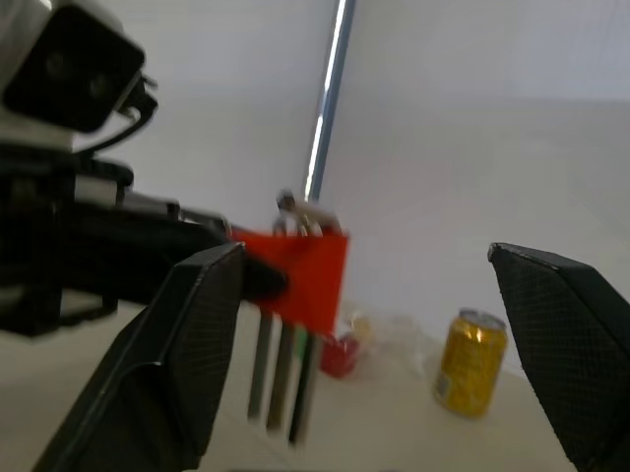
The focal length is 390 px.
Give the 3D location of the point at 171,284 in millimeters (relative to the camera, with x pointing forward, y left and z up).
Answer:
(72, 26, -9)

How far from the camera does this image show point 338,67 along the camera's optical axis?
32.51 inches

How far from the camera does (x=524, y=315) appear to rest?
86 mm

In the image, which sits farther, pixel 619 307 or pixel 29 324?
pixel 29 324

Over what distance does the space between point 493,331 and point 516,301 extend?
35.3cm

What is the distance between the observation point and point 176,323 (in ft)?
0.205

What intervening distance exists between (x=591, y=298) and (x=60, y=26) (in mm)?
154

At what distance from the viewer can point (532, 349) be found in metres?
0.083

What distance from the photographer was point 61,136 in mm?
133

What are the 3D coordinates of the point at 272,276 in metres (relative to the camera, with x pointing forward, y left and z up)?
(0.132, 0.013, -0.014)

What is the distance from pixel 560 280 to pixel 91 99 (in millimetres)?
150

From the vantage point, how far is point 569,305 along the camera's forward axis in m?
0.070

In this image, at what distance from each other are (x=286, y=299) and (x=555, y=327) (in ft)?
0.273

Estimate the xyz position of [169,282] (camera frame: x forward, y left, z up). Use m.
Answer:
(0.072, 0.026, -0.009)

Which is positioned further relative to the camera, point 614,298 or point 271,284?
point 271,284

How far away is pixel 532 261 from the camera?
3.27 inches

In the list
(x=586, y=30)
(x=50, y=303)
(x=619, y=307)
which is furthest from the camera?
(x=586, y=30)

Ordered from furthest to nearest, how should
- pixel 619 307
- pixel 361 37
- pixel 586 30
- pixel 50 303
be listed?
pixel 361 37, pixel 586 30, pixel 50 303, pixel 619 307

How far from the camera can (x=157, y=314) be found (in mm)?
65

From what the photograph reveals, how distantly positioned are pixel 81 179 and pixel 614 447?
153mm

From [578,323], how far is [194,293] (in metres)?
0.068

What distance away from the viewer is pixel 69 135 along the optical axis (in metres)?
0.136

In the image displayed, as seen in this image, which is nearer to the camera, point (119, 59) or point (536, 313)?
point (536, 313)
